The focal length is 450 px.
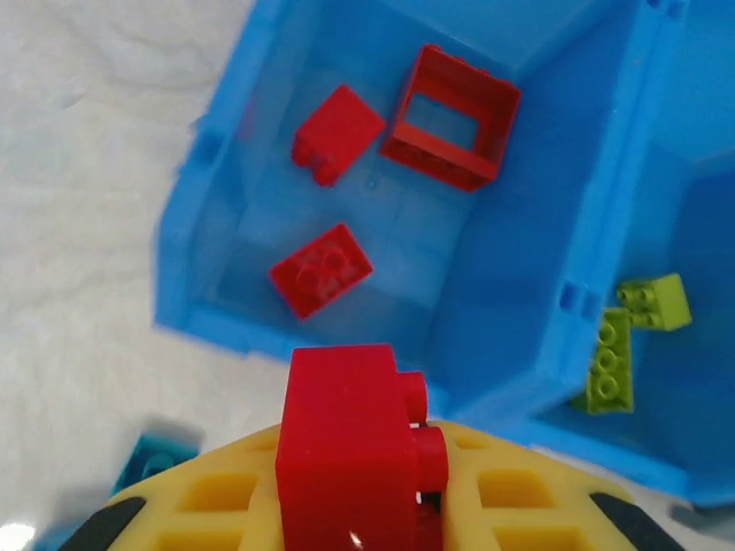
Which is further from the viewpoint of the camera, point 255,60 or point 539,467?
point 255,60

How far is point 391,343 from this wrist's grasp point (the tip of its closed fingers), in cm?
17.6

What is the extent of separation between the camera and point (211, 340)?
0.640 ft

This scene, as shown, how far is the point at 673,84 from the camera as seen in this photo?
0.848ft

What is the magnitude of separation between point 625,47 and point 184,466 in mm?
220

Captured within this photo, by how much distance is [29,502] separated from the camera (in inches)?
8.84

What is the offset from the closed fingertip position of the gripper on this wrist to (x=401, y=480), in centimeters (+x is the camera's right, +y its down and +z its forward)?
(0.4, -0.9, -3.5)

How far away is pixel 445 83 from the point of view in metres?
0.269

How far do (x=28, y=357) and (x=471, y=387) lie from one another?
0.221 metres

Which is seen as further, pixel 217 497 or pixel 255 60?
pixel 255 60

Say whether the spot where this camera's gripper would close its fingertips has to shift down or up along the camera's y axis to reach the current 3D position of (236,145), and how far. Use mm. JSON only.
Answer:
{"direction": "up", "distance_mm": 82}

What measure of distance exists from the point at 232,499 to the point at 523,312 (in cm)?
14.7

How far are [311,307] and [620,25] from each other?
192mm

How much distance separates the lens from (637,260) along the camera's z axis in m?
0.309

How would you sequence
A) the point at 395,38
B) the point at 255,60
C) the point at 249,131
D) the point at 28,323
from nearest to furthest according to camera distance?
the point at 255,60 < the point at 249,131 < the point at 28,323 < the point at 395,38

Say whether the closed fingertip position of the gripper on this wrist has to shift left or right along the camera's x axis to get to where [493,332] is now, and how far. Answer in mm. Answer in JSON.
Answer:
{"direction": "right", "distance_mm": 58}

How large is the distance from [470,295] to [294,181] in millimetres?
117

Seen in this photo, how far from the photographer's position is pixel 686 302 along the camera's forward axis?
276mm

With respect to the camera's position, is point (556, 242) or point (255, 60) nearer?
point (255, 60)

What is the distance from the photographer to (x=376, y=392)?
0.221ft

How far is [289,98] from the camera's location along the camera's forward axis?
0.844 feet

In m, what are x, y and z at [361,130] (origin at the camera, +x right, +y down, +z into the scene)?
(0.000, -0.077, 0.236)

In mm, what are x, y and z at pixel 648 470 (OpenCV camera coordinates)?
(155, 104, 240)

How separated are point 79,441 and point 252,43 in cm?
21.3

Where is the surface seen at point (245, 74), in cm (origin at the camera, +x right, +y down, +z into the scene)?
(-3.8, -6.7, 14.8)

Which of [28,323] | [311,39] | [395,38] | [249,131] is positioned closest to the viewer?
[249,131]

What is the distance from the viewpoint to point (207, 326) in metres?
0.194
